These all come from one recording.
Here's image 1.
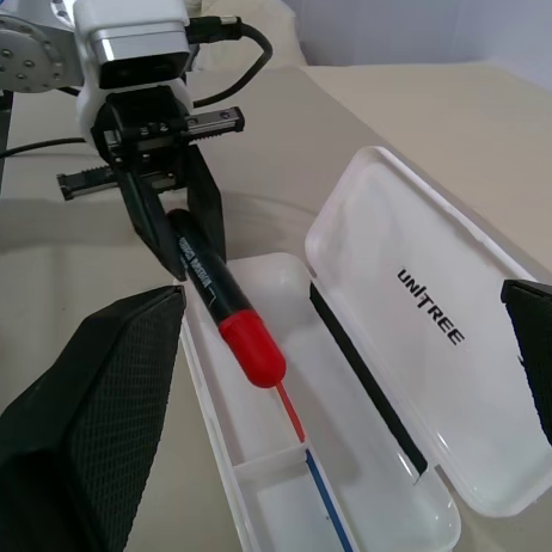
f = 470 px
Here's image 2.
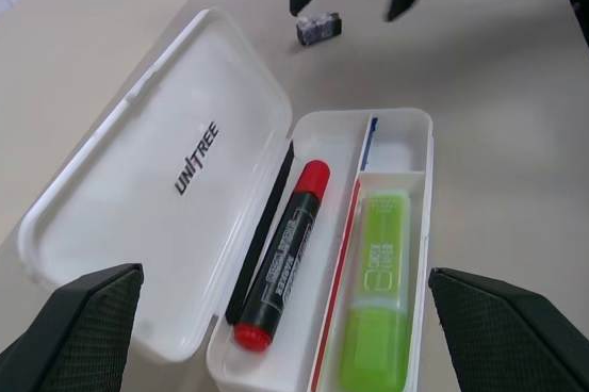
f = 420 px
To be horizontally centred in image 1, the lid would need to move left.
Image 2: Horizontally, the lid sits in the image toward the left.
